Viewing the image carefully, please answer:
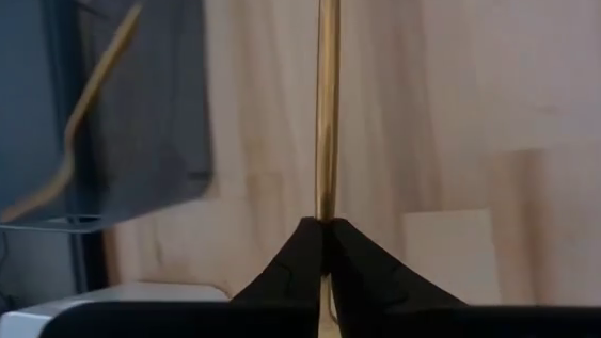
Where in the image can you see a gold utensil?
(327, 100)

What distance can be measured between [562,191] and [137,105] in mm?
275

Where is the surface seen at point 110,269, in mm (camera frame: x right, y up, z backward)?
(-162, -86, -290)

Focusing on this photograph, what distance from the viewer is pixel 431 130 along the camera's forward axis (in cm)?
17.6

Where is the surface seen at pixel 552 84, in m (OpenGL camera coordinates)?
(0.112, 0.037, -0.153)

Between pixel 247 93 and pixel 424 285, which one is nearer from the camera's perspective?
pixel 424 285

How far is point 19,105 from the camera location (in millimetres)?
255

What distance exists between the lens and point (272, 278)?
6.6cm

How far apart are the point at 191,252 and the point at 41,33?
0.216 metres

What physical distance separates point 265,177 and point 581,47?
17.0 cm

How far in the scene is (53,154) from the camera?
0.268m

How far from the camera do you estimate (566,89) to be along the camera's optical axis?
0.151 metres

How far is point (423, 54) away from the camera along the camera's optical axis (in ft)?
0.579

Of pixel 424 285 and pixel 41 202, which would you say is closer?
pixel 424 285

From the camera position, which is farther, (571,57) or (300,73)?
(300,73)

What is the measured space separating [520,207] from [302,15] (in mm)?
155

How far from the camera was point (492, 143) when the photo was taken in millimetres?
164

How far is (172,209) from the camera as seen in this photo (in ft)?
0.841
